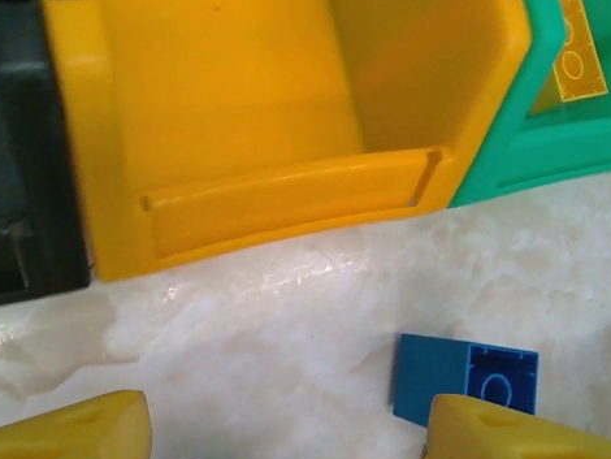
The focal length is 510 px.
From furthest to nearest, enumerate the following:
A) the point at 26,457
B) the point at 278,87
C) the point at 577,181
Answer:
the point at 577,181
the point at 278,87
the point at 26,457

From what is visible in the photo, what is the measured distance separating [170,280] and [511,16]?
0.131m

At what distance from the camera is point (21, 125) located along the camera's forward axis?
98 millimetres

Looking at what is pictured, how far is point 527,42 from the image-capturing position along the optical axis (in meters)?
0.144

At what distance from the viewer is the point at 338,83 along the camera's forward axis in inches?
8.05

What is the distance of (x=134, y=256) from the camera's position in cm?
13.3

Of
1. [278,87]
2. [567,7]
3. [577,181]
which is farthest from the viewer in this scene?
[577,181]

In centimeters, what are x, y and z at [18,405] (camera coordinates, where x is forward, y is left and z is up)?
(15.0, 8.7, -5.3)

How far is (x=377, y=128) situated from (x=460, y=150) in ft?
0.127

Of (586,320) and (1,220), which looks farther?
(586,320)

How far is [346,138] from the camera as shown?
20.3 centimetres

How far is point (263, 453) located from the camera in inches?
7.08

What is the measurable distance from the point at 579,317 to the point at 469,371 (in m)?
0.108

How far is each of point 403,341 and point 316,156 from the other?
0.079m

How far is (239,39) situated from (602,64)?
0.169 metres

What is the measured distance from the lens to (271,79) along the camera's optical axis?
193mm

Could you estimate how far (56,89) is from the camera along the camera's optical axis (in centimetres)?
9.4

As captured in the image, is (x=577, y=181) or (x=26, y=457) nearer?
(x=26, y=457)

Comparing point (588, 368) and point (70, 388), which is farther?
point (588, 368)

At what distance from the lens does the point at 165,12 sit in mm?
179

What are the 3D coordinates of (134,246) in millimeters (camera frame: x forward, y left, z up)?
(131, 45, -4)

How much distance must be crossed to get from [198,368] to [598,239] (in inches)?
8.23

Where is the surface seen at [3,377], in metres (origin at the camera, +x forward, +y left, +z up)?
(0.149, 0.091, -0.045)
